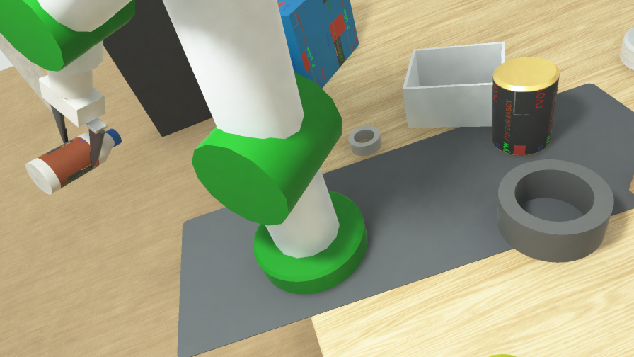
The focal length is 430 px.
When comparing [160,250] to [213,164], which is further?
[160,250]

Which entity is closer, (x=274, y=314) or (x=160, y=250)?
(x=274, y=314)

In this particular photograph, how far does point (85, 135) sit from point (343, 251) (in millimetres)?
494

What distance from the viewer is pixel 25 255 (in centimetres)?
217.9

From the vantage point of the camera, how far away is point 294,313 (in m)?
0.498

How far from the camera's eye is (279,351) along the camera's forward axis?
1460 millimetres

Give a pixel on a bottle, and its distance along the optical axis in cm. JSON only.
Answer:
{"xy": [68, 161], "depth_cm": 68.2}

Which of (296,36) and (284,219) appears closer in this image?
(284,219)

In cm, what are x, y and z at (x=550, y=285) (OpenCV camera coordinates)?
(24.1, 11.0, 44.7)

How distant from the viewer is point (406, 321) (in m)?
0.458

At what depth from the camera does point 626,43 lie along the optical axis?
2.103ft

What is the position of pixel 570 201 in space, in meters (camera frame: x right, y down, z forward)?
(0.296, 0.027, 0.504)

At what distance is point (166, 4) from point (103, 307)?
5.918 ft

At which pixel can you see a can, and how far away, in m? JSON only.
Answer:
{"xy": [523, 105], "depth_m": 0.521}

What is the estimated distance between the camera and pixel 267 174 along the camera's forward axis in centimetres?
37.3

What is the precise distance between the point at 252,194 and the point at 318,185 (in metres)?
0.081

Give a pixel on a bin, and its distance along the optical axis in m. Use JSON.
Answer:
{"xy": [455, 98], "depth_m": 0.618}

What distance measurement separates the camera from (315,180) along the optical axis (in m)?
0.452

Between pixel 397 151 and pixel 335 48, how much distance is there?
0.300 meters

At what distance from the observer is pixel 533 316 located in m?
0.428
